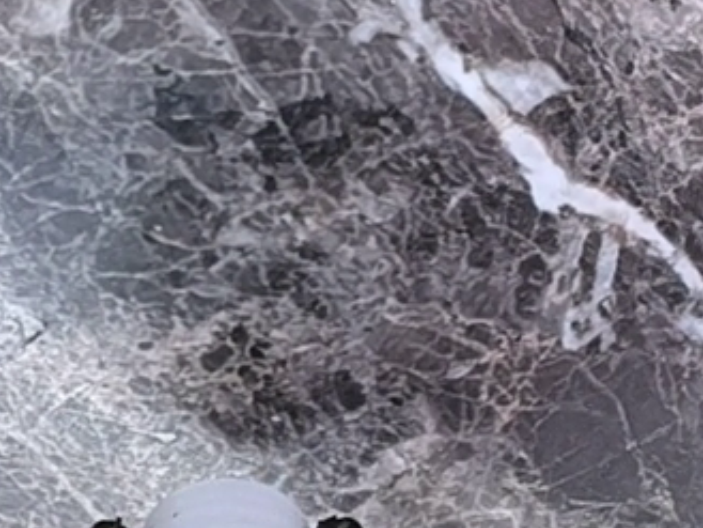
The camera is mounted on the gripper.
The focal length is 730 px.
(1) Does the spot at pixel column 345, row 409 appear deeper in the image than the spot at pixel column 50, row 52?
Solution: yep
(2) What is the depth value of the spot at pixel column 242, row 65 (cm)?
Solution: 10.7
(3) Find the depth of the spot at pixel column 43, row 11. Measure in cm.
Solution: 10.1
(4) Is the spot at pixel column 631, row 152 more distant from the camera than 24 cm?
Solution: nope
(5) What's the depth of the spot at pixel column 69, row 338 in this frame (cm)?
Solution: 11.6
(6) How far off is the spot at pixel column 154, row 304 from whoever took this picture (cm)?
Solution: 11.5
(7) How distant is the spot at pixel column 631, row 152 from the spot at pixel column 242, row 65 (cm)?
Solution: 6.6
